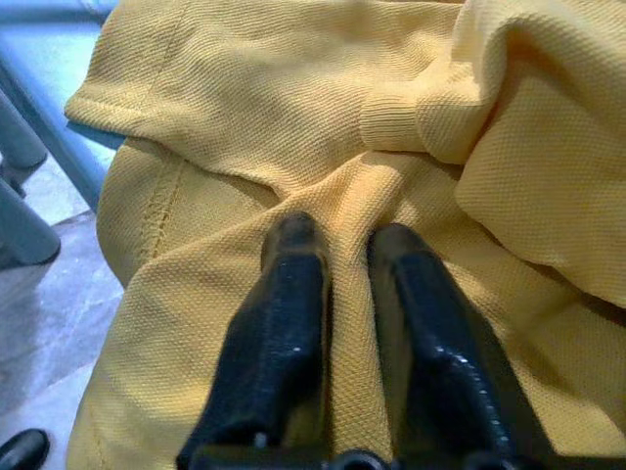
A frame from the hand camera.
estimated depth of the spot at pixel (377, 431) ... 7.2 cm
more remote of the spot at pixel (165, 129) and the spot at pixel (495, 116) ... the spot at pixel (165, 129)
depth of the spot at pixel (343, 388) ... 7.4 cm
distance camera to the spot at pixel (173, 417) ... 8.7 cm
